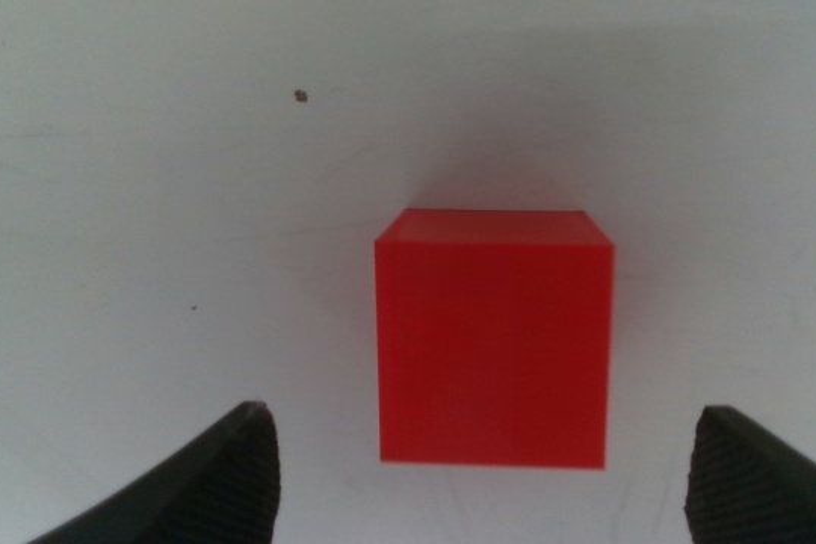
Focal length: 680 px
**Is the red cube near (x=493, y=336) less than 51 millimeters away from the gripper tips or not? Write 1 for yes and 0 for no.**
1

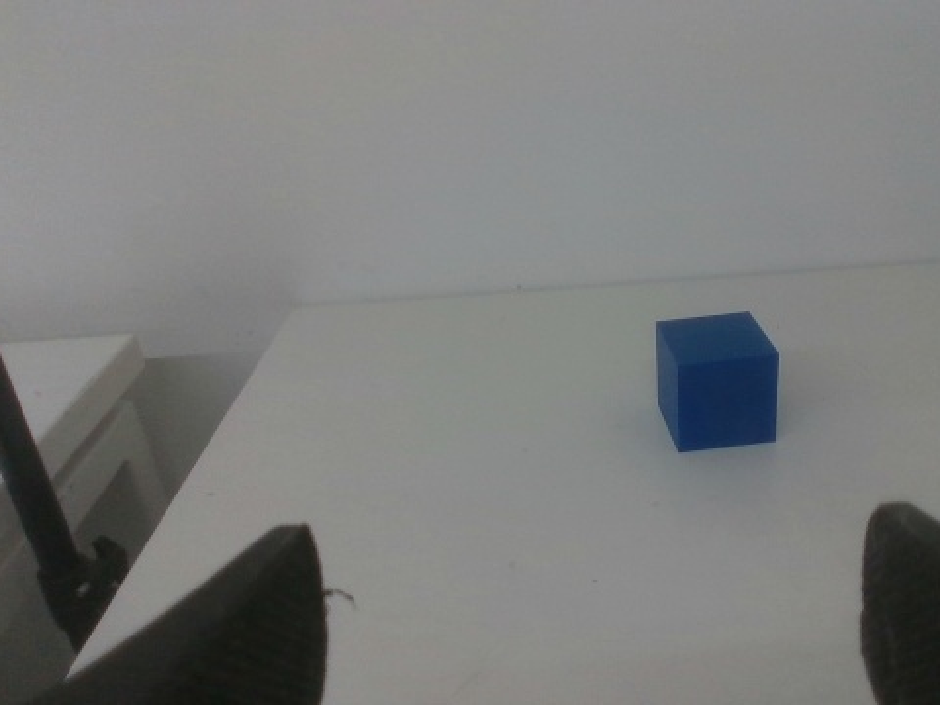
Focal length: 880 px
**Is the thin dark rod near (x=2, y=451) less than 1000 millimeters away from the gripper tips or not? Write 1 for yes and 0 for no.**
1

